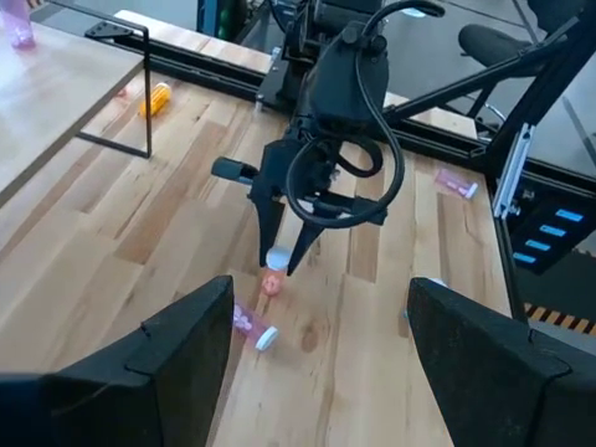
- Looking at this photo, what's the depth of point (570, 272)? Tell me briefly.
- Depth: 180.4 cm.
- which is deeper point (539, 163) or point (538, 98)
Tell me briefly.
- Point (539, 163) is farther.
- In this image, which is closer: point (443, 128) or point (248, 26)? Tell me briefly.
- Point (443, 128).
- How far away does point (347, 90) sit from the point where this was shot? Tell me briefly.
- 33.7 cm from the camera.
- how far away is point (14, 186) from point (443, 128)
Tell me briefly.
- Roughly 70.5 cm in a straight line.
